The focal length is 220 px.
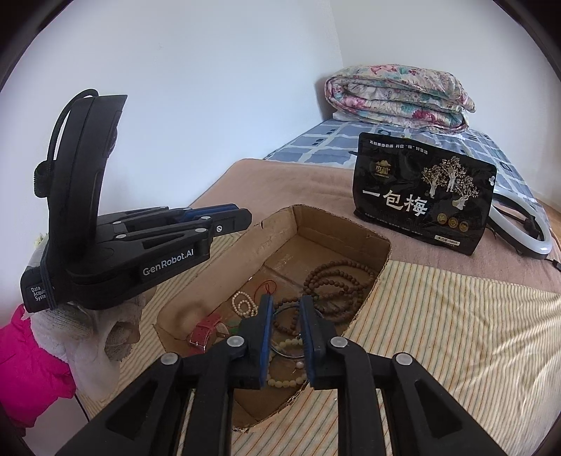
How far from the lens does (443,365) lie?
16.3 cm

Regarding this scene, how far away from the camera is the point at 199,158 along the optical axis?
0.508 metres

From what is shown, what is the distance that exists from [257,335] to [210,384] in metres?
0.032

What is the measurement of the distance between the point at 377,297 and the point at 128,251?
264mm

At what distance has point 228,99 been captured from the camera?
51.1 centimetres

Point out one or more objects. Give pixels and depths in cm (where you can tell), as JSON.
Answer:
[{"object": "red watch strap", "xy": [205, 332], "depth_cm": 19.3}, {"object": "open cardboard box", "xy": [382, 247], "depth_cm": 24.3}, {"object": "white ring light", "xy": [526, 228]}, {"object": "black snack bag", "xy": [423, 191], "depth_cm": 27.5}, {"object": "striped cloth", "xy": [438, 316], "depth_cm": 20.7}, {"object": "white pearl string", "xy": [242, 302]}]

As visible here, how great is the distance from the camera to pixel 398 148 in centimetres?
27.3

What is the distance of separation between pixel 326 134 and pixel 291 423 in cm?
92.7

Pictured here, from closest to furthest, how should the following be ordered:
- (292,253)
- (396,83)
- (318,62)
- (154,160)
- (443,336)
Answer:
(443,336) → (292,253) → (154,160) → (396,83) → (318,62)

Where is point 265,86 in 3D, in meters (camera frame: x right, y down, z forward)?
(-0.059, -0.547, 0.603)

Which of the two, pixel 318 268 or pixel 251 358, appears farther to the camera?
pixel 318 268

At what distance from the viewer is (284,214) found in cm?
32.0

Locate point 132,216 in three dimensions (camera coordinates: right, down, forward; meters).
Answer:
(-0.117, -0.022, 0.139)

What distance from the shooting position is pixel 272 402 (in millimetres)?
180

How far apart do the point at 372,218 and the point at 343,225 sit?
0.350 feet

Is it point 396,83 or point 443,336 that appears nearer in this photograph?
point 443,336

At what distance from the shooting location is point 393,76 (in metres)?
0.635

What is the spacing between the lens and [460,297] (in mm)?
212
